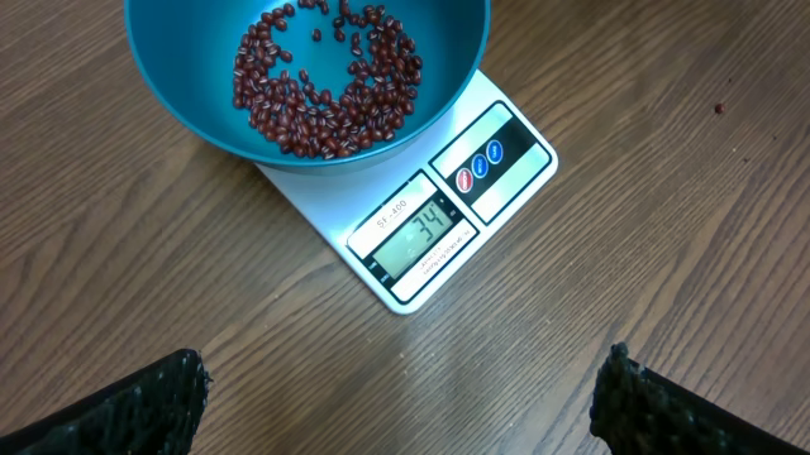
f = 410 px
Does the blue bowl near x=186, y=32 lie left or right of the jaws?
left

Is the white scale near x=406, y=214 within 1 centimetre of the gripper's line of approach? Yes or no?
no

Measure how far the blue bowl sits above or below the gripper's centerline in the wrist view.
up by 7.1 centimetres

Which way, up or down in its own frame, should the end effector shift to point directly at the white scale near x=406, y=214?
down

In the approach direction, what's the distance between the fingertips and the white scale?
16.4 centimetres

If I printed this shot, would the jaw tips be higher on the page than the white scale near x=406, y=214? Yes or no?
no

